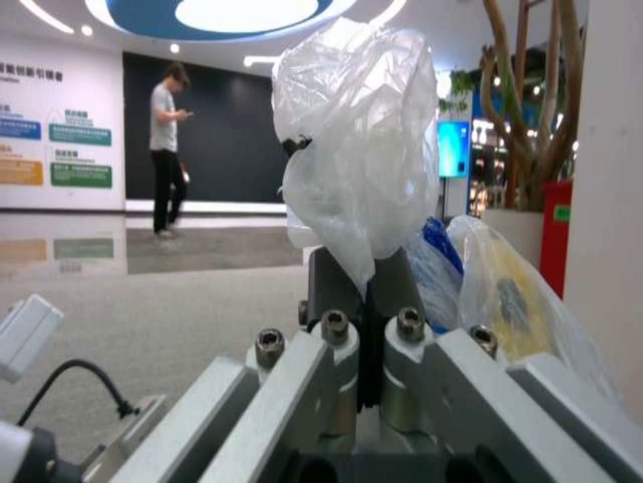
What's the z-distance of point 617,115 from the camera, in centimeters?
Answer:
86.4 cm
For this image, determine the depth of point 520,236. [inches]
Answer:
50.7 in
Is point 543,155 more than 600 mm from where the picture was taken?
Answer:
yes
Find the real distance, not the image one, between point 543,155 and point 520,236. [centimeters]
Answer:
30.4 cm
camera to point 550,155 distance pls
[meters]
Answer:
1.335 m
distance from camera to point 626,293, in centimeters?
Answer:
84.7 cm
